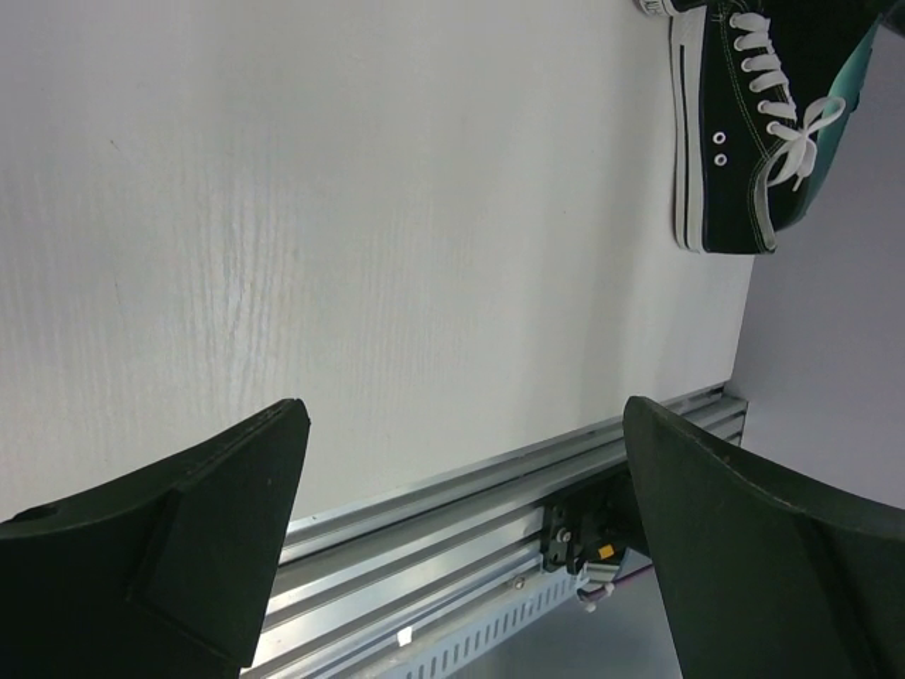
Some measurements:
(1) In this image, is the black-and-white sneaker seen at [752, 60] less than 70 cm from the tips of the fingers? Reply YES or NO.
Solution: YES
